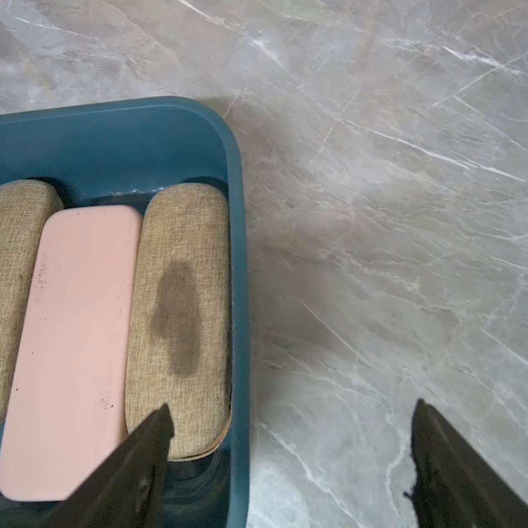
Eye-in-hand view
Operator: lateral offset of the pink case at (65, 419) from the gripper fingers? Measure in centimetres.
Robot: 12.5 centimeters to the left
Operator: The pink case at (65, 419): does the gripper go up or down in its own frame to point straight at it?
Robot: down
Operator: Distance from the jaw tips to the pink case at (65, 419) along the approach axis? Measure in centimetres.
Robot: 5.4 centimeters
